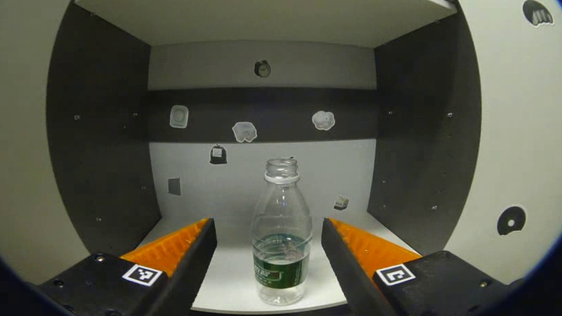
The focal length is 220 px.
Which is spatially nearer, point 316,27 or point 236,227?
point 316,27

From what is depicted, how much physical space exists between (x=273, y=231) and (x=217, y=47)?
0.369 metres

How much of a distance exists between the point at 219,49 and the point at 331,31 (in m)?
0.211

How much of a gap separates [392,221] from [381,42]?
39.3 cm

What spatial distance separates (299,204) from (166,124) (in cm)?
32.9

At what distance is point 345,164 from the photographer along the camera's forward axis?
16.99 inches

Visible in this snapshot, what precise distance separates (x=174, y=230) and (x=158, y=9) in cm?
44.6

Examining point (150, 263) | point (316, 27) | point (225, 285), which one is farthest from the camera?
point (316, 27)

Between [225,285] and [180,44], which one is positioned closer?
[225,285]

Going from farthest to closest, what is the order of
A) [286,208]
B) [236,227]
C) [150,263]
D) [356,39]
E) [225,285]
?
[236,227] → [356,39] → [225,285] → [286,208] → [150,263]

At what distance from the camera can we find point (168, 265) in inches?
3.56

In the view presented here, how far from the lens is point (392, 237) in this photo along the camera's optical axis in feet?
1.155

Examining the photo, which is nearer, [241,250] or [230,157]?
[241,250]

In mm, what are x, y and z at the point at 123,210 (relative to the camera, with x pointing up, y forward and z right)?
(-109, 281, -252)

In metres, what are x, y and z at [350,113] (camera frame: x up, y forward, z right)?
(0.095, 0.406, 0.137)

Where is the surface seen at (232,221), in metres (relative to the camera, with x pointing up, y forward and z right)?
(-0.160, 0.448, -0.101)

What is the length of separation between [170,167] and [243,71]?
10.36 inches

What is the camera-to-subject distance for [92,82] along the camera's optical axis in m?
0.188

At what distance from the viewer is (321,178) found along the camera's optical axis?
17.12 inches

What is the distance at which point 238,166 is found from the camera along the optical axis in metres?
0.415

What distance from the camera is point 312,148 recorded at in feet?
1.366

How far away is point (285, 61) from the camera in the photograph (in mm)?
370

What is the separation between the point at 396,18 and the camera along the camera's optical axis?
222 millimetres
